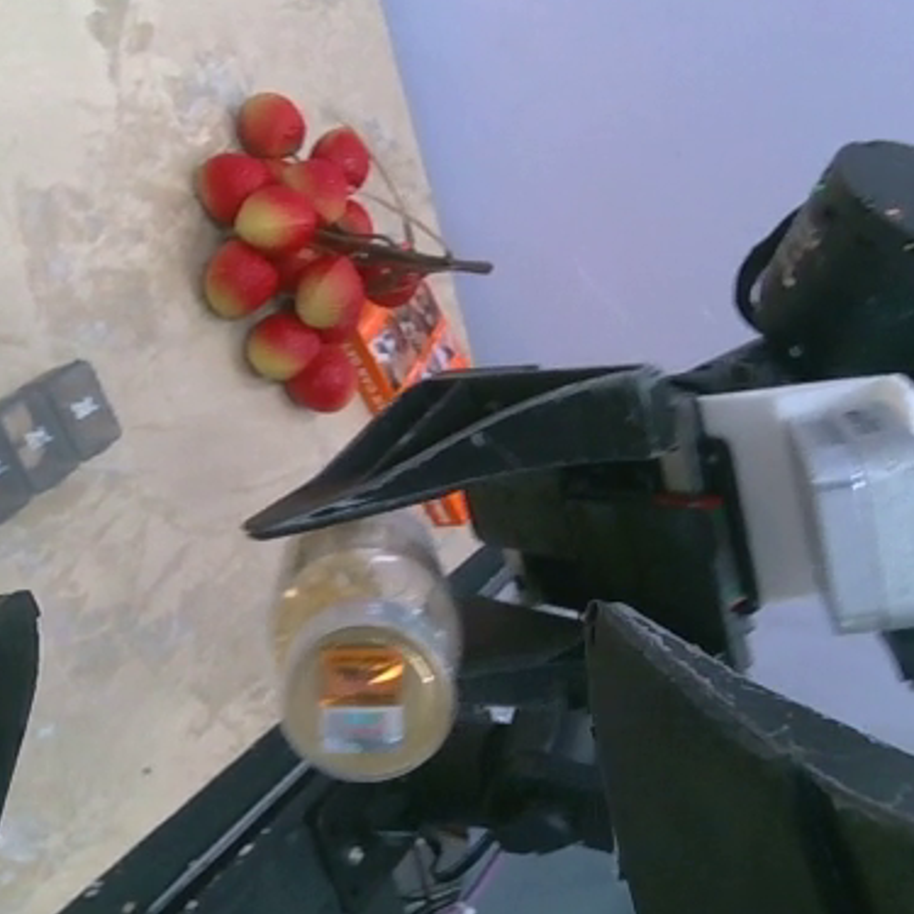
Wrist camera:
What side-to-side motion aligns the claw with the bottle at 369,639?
11 mm to the right.
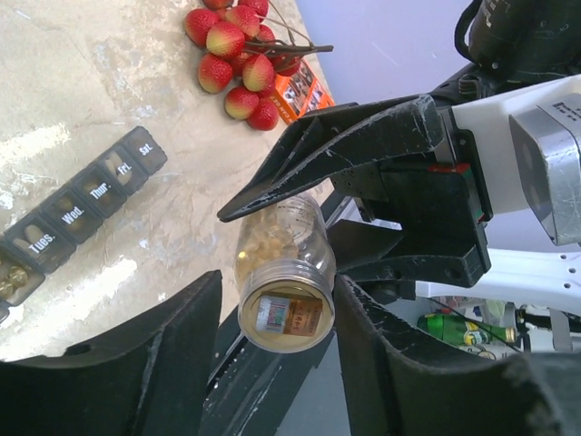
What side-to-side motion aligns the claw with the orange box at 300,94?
16 mm to the right.
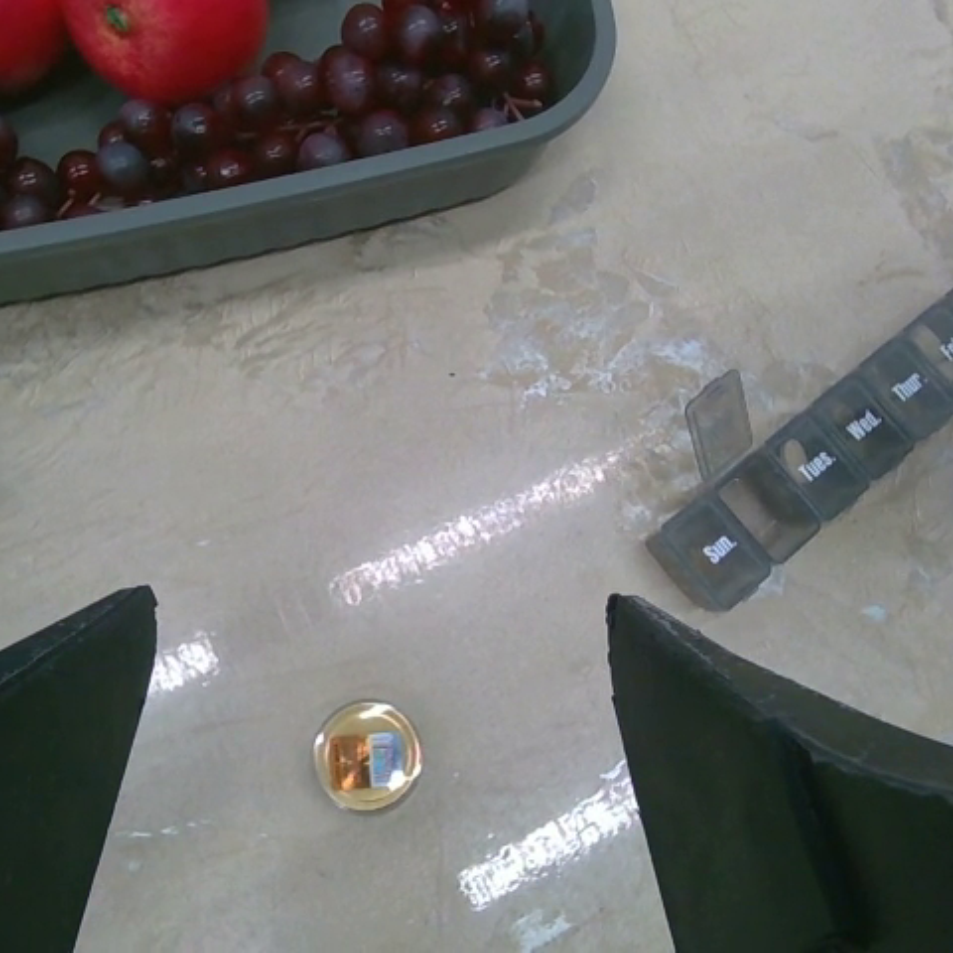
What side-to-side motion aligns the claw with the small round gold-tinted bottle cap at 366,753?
11 mm to the left.
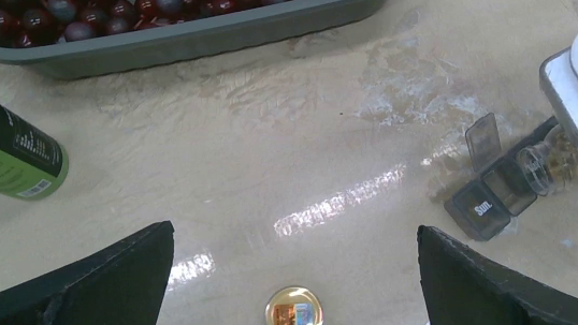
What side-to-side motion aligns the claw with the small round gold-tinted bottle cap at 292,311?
8 mm to the left.
